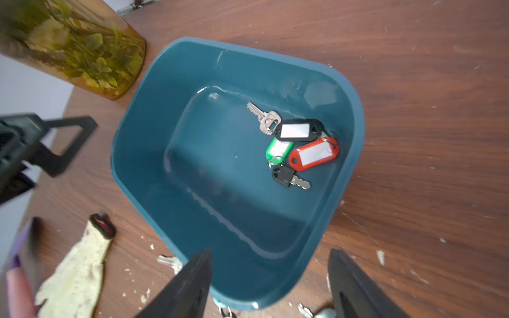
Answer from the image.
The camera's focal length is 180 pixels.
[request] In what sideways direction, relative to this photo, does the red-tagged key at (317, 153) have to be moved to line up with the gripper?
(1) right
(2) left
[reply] (2)
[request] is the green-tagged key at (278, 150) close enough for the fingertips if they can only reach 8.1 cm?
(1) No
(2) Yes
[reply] (1)
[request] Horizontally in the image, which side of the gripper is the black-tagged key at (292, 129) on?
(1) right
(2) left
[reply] (1)
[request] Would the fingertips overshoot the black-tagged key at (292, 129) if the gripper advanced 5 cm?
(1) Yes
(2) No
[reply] (2)
